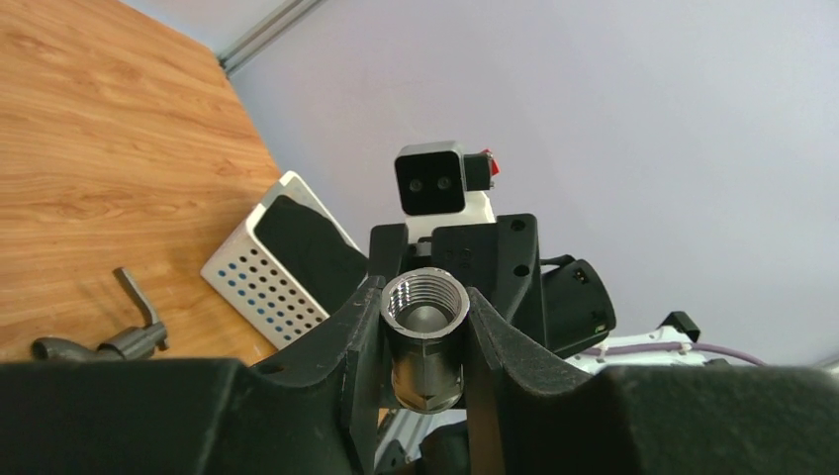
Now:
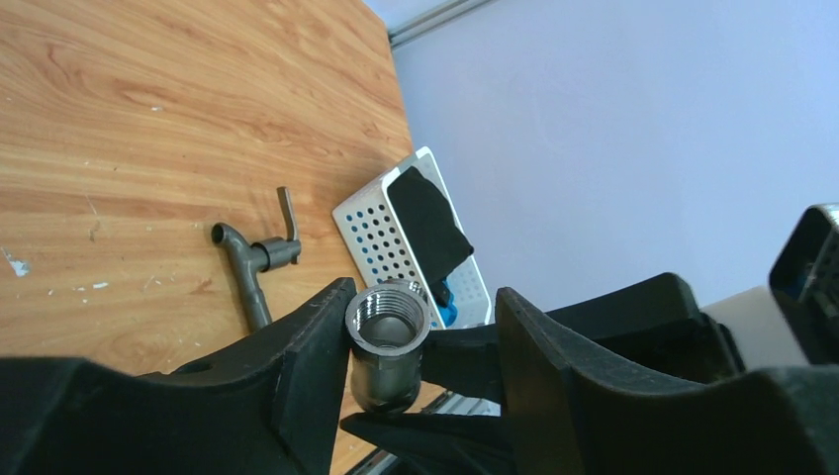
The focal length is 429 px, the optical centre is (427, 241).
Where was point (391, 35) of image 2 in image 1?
[222, 59]
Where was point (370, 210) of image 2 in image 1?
[242, 258]
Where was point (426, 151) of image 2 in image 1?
[292, 176]
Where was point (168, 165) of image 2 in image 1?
out of view
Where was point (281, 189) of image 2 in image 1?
[118, 271]
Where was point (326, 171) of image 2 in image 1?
[181, 229]
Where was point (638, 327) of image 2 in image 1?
moved
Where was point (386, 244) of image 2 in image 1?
[272, 289]
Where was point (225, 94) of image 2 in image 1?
[3, 177]
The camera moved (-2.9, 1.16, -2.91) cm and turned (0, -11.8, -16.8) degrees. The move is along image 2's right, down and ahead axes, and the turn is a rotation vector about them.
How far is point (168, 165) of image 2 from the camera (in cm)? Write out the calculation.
Match in image 1: out of view, so can't triangulate
Depth by eye ≈ 33.7 cm
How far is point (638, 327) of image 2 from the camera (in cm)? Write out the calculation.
Match in image 1: it moved, so can't triangulate
Depth by eye ≈ 14.8 cm
